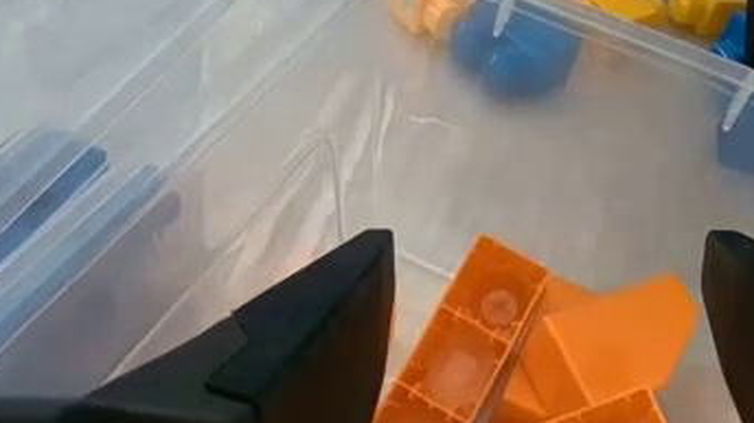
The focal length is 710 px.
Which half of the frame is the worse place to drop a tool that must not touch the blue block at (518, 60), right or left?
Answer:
Right
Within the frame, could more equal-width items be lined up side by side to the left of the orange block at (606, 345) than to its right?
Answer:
Yes
